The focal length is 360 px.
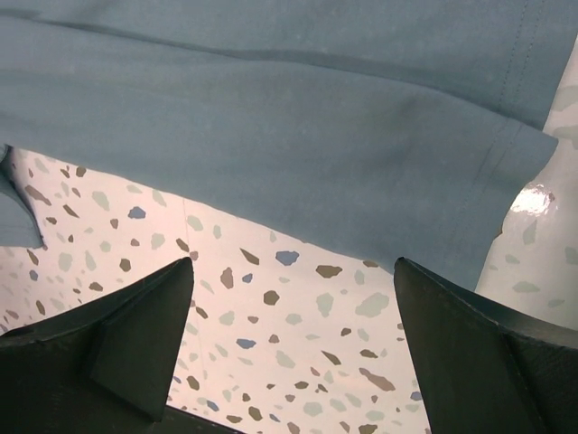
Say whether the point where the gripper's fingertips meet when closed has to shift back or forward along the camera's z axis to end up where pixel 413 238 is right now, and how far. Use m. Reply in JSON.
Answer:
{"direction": "forward", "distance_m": 0.076}

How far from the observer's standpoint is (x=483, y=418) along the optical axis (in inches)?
3.10

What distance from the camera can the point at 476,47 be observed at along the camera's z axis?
177 millimetres

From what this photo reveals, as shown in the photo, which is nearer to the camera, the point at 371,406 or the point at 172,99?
the point at 172,99

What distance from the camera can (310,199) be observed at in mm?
239

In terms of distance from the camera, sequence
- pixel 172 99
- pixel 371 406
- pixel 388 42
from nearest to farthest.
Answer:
pixel 388 42
pixel 172 99
pixel 371 406

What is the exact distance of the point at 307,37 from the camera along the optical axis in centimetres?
20.1

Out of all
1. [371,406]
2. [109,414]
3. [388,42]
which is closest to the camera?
[109,414]

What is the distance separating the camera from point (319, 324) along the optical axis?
0.912ft

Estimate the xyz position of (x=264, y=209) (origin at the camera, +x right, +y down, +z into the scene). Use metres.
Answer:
(-0.023, -0.009, 0.254)

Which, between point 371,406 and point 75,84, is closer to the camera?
point 75,84

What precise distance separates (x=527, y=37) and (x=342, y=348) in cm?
23.1

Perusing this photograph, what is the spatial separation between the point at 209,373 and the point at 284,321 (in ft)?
0.384

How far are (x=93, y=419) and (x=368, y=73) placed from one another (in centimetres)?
19.5

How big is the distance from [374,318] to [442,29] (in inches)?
7.37

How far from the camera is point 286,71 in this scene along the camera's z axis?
0.211 metres

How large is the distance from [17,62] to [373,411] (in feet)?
1.319

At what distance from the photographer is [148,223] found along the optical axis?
0.974 feet

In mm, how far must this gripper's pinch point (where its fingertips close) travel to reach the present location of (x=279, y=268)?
122

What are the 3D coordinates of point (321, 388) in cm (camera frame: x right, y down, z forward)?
(2.1, 14.3, 30.5)

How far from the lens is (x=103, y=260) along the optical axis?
334 mm

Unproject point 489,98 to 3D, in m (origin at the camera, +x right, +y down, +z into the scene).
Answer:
(0.100, -0.065, 0.183)

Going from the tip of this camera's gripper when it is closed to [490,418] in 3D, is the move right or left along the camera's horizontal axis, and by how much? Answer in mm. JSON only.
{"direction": "right", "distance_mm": 44}

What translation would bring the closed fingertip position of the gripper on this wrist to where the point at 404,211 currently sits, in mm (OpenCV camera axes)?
(69, -25, 72)

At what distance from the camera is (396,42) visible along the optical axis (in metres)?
0.187

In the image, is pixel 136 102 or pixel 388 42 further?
pixel 136 102

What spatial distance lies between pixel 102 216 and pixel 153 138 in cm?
10.0
